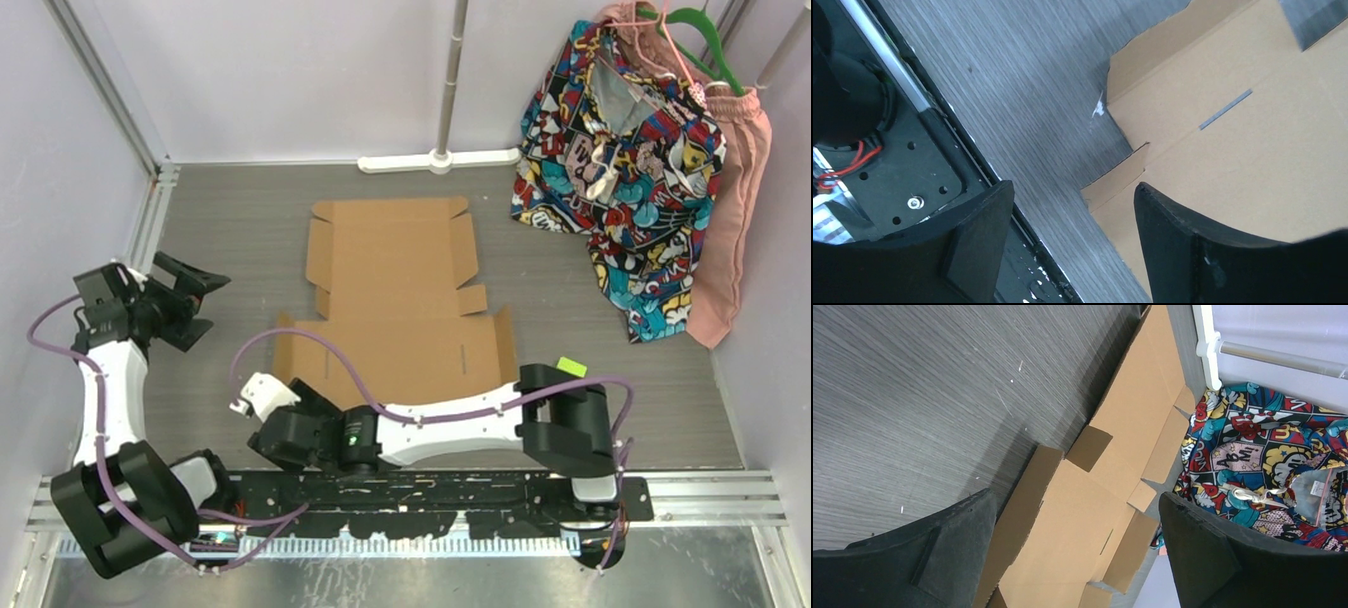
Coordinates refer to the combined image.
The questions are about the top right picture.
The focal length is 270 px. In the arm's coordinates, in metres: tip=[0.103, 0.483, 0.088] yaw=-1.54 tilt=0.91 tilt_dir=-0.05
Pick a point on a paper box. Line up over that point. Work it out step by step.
Paper box: at (1222, 126)
Going straight down, the gripper lands at: (1064, 179)
Error right in the picture: about 0.138 m
Error up in the picture: about 0.044 m
Picture right, in the arm's axes = (cos(yaw), sin(yaw)) = (cos(-1.54), sin(-1.54)) = (0.031, -1.000)
Picture up, in the arm's axes = (-sin(yaw), cos(yaw)) = (1.000, 0.031)
Move = error right * picture right + error up * picture up = 0.138 * (0.031, -1.000) + 0.044 * (1.000, 0.031) = (0.048, -0.137) m
Target = tip + move = (0.103, 0.483) + (0.048, -0.137) = (0.151, 0.346) m
Distance to move = sqrt(0.048^2 + (-0.137)^2) = 0.145 m
Lined up before the move (within 0.02 m)? 0.145 >= 0.02, so no
